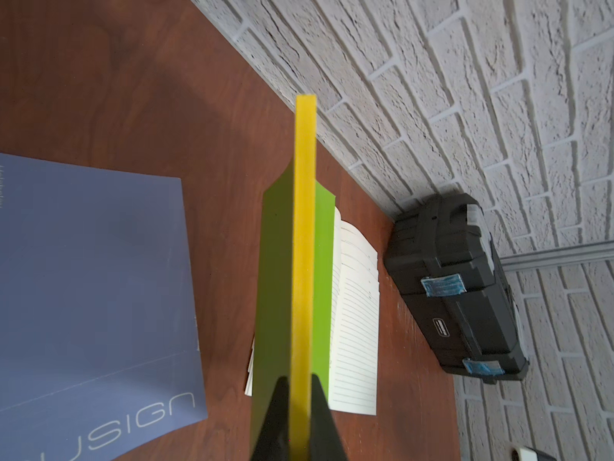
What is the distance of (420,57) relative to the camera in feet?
1.311

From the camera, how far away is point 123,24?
269 millimetres

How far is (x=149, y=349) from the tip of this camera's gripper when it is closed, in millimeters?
184

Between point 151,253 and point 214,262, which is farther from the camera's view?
point 214,262

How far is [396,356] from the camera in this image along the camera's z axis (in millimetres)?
527

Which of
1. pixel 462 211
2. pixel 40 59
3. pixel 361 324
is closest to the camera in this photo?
pixel 40 59

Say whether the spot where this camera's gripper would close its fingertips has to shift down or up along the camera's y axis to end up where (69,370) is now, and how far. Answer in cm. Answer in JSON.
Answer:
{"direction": "down", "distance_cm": 4.1}

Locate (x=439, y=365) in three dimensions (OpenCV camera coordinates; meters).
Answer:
(0.349, 0.335, 0.685)

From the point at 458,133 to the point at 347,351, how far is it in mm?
422

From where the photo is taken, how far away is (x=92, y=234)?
0.672 feet

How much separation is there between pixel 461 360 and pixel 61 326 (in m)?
0.754

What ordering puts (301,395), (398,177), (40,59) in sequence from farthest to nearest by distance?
1. (398,177)
2. (40,59)
3. (301,395)

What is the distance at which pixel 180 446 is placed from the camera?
0.216m

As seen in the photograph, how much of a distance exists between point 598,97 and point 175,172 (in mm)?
617

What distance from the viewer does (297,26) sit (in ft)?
1.247

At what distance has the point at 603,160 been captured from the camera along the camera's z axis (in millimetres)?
503

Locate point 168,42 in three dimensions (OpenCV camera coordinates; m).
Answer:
(-0.164, -0.207, 0.304)

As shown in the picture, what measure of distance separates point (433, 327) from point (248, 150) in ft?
1.820

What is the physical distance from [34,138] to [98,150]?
0.130ft

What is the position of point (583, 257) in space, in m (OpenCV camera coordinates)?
(0.739, 0.068, 0.712)

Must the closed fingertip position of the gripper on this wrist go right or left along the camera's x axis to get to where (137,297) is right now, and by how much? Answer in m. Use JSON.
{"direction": "left", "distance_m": 0.144}

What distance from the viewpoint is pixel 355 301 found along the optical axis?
1.465ft

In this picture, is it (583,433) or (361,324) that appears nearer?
(361,324)

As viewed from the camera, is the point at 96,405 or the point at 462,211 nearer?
the point at 96,405

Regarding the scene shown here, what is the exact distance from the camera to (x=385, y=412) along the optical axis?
45.3cm

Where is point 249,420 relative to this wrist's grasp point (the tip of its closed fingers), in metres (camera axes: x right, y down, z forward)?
(-0.058, 0.135, 0.173)

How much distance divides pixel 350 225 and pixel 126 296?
365mm
